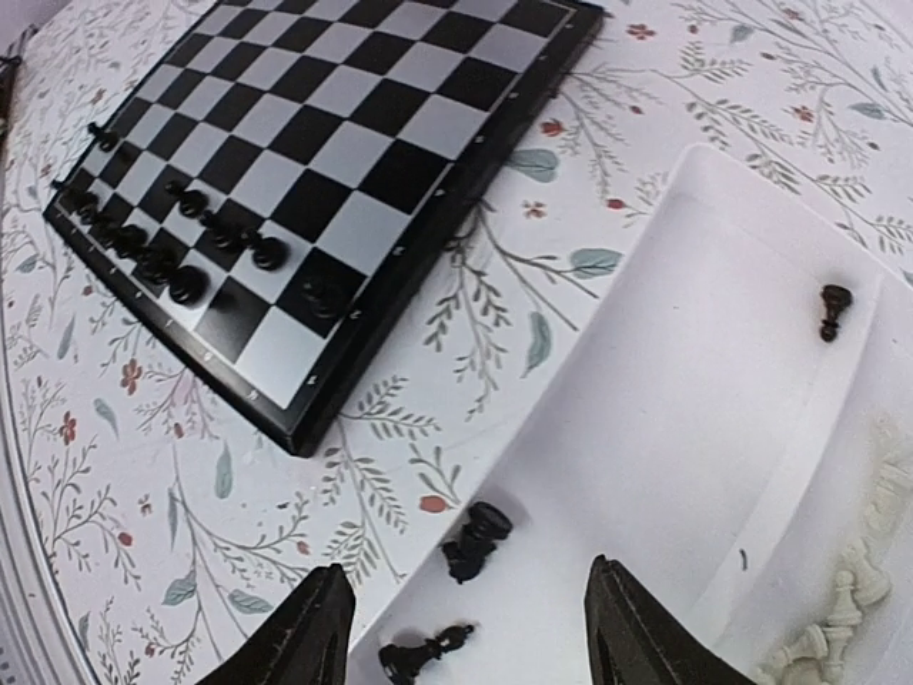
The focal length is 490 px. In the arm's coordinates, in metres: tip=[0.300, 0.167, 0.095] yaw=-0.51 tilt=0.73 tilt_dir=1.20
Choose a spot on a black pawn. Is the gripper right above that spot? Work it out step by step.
Black pawn: at (487, 527)
Where the gripper would land: (489, 541)
Offset right in the image ≈ -0.001 m
Offset up in the image ≈ 0.005 m
Image right, in the arm's axes = (cos(yaw), sin(yaw)) = (cos(-0.51), sin(-0.51)) = (0.873, -0.488)
Image up, in the arm's axes = (-sin(yaw), cos(yaw)) = (0.488, 0.873)
Move = offset right × image right + offset up × image up = -0.001 × (0.873, -0.488) + 0.005 × (0.488, 0.873) = (0.002, 0.005) m
New position = tip + move = (0.300, 0.167) + (0.002, 0.005) = (0.302, 0.172) m
Length of the move = √(0.002² + 0.005²) = 0.005 m
Lined up (within 0.02 m)? 0.005 < 0.02, so yes
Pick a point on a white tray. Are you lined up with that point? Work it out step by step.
White tray: at (699, 435)
Where the gripper would land: (489, 541)
Offset right in the image ≈ 0.084 m
Offset up in the image ≈ 0.033 m
Image right, in the arm's axes = (cos(yaw), sin(yaw)) = (cos(-0.51), sin(-0.51)) = (0.873, -0.488)
Image up, in the arm's axes = (-sin(yaw), cos(yaw)) = (0.488, 0.873)
Move = offset right × image right + offset up × image up = 0.084 × (0.873, -0.488) + 0.033 × (0.488, 0.873) = (0.089, -0.012) m
New position = tip + move = (0.300, 0.167) + (0.089, -0.012) = (0.389, 0.155) m
Length of the move = √(0.089² + (-0.012)²) = 0.090 m
Lined up (within 0.02 m)? 0.090 ≥ 0.02, so no
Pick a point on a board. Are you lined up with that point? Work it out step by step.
Board: at (344, 129)
Where the gripper would land: (489, 541)
Offset right in the image ≈ -0.065 m
Offset up in the image ≈ 0.185 m
Image right, in the arm's axes = (cos(yaw), sin(yaw)) = (cos(-0.51), sin(-0.51)) = (0.873, -0.488)
Image up, in the arm's axes = (-sin(yaw), cos(yaw)) = (0.488, 0.873)
Move = offset right × image right + offset up × image up = -0.065 × (0.873, -0.488) + 0.185 × (0.488, 0.873) = (0.034, 0.193) m
New position = tip + move = (0.300, 0.167) + (0.034, 0.193) = (0.334, 0.360) m
Length of the move = √(0.034² + 0.193²) = 0.196 m
Lined up (within 0.02 m)? 0.196 ≥ 0.02, so no
